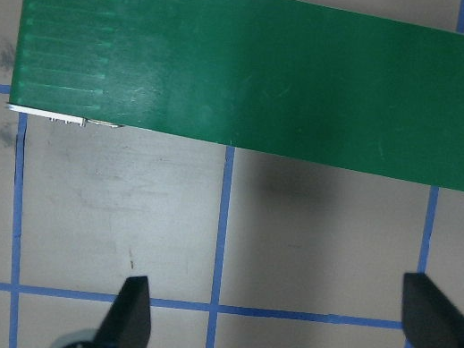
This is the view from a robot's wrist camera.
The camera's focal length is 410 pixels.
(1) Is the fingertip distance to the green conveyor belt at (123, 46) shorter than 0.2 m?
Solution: Nope
